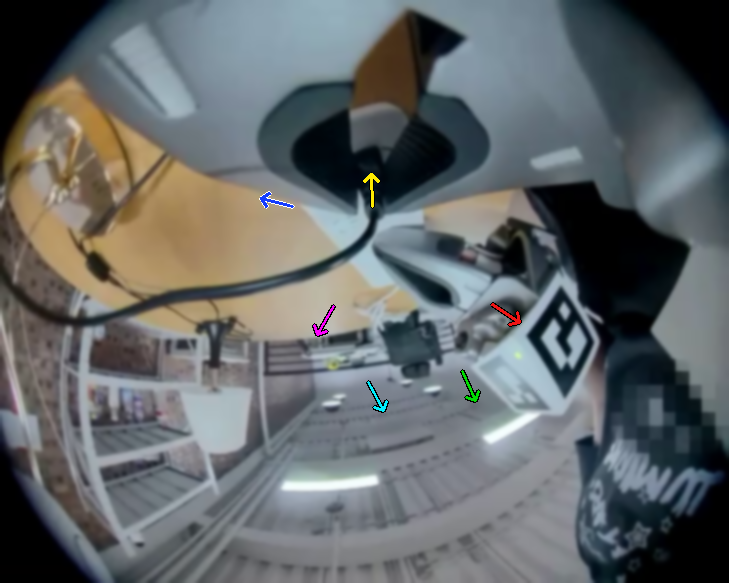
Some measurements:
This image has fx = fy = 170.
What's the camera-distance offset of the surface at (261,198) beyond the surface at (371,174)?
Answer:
Roughly 2.9 centimetres.
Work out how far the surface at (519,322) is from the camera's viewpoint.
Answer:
The surface at (519,322) sits about 7.4 centimetres away.
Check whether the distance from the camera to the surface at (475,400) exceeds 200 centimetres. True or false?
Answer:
True.
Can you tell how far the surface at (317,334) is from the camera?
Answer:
Close to 69.0 centimetres.
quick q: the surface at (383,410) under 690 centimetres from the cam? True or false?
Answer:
True.
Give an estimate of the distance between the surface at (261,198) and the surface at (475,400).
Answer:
582.3 centimetres
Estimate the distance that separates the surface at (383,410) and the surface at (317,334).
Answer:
That's roughly 512.9 centimetres.
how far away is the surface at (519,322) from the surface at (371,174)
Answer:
Roughly 12.3 centimetres.
